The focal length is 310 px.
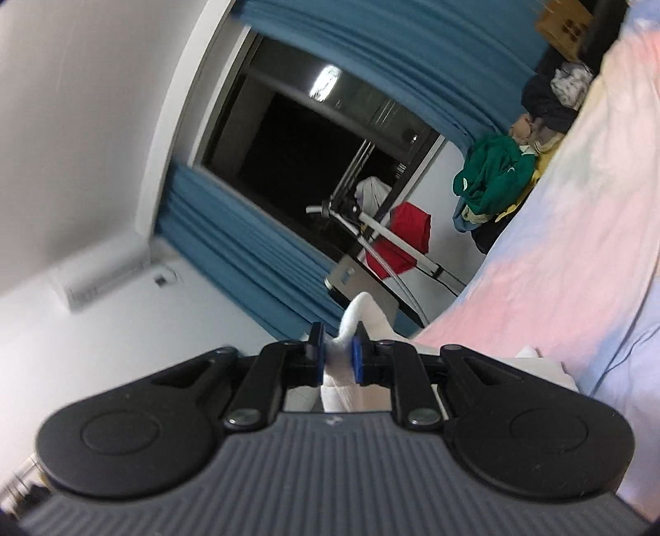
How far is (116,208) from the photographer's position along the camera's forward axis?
2018 millimetres

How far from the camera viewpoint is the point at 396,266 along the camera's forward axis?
5.066 feet

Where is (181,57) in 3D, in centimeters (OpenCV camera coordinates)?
(-111.9, -147.2, 166.2)

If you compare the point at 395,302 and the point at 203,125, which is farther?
the point at 203,125

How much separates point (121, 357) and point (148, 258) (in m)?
0.96

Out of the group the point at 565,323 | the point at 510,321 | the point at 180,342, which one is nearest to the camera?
the point at 565,323

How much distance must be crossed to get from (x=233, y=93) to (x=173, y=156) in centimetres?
71.6

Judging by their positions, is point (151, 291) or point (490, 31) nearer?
point (490, 31)

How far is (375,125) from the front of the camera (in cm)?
184.8

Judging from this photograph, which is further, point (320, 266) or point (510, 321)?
point (320, 266)

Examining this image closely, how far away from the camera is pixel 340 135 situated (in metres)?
2.05

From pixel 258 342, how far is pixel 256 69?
6.958 ft

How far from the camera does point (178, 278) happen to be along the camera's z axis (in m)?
2.37

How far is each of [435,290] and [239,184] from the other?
1.71 metres

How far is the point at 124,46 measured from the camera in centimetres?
118.9

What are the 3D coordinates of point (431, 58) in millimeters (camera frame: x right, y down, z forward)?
(526, -1125, 1390)

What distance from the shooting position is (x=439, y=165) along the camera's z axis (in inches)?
65.77

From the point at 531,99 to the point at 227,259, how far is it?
2.33 metres

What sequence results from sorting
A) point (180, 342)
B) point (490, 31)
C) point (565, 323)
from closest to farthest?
point (565, 323)
point (490, 31)
point (180, 342)

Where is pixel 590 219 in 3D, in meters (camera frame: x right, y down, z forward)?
(0.380, -0.061, 0.344)

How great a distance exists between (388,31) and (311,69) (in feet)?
2.02

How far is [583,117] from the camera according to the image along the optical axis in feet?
1.44

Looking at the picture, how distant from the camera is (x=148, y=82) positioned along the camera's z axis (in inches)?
61.87
